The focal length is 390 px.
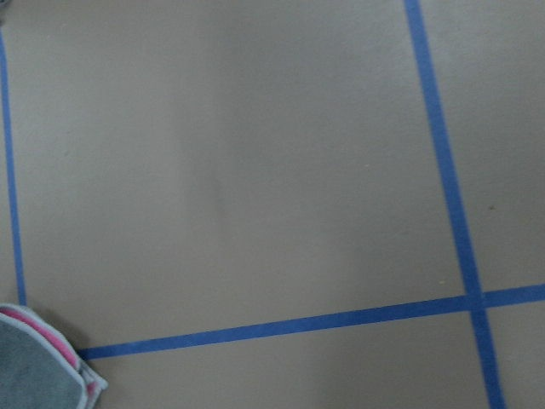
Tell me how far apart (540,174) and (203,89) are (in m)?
0.259

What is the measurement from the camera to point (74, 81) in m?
0.385

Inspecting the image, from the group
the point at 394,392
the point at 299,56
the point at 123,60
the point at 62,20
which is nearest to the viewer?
the point at 394,392

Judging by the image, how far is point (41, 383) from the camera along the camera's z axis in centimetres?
35.4

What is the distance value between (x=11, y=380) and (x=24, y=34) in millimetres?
346

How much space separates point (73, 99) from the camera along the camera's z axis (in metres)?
0.383

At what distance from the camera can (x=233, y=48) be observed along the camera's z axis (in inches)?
12.98

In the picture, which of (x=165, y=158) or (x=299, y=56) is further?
(x=165, y=158)

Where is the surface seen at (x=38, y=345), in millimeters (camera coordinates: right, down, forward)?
(-209, 127, 350)

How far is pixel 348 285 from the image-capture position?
28.5cm

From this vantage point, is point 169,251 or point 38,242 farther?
point 38,242

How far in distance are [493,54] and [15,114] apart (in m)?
0.441

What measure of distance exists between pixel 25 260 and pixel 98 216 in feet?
0.320

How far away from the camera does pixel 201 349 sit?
0.319 metres

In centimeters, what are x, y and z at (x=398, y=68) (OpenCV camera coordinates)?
(9.1, -9.7, 28.5)

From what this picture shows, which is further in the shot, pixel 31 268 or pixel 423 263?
pixel 31 268

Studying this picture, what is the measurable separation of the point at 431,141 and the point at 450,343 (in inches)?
5.39

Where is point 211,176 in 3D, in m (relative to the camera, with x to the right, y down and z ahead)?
(-0.051, -0.022, 0.328)

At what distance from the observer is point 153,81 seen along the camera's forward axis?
1.161ft

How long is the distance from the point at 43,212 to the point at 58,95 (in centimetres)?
11.8

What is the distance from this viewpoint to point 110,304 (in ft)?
1.153

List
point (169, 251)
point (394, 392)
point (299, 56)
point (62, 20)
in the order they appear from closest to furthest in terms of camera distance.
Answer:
point (394, 392), point (299, 56), point (169, 251), point (62, 20)

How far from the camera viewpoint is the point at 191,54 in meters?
0.343
